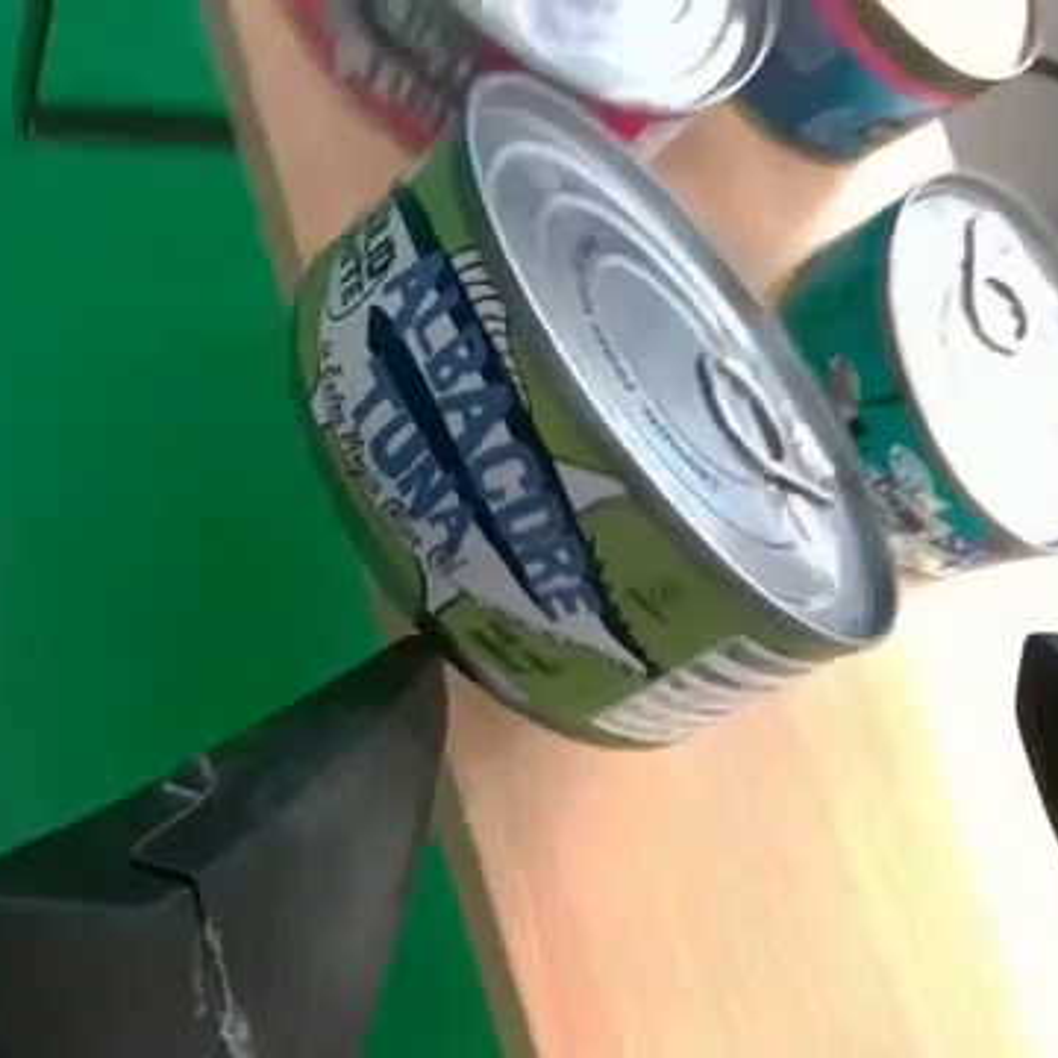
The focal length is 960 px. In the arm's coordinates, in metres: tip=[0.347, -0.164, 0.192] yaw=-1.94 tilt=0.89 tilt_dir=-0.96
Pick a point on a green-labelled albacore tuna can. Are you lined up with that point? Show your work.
Green-labelled albacore tuna can: pixel (601, 483)
Spot straight below the gripper: (759, 685)
Error right in the image ≈ -0.026 m
Error up in the image ≈ 0.016 m
Image right, in the arm's axes = (cos(yaw), sin(yaw)) = (cos(-1.94), sin(-1.94)) = (-0.361, -0.933)
Image up, in the arm's axes = (-sin(yaw), cos(yaw)) = (0.933, -0.361)
Move = error right × image right + error up × image up = -0.026 × (-0.361, -0.933) + 0.016 × (0.933, -0.361) = (0.024, 0.018) m
New position = tip + move = (0.347, -0.164) + (0.024, 0.018) = (0.371, -0.146) m
Distance to move = √(0.024² + 0.018²) = 0.030 m
Lined up (within 0.02 m)? 0.030 ≥ 0.02, so no
